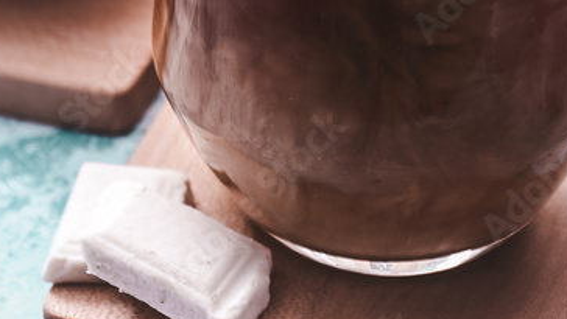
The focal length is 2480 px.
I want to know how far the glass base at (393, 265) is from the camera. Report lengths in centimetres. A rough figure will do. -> 49
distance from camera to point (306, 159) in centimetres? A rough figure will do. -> 46
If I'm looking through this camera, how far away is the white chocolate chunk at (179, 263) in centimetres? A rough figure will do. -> 48
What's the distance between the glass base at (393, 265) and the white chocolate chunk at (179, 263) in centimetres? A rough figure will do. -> 4
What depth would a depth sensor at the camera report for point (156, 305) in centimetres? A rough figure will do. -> 48
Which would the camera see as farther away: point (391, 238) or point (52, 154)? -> point (52, 154)
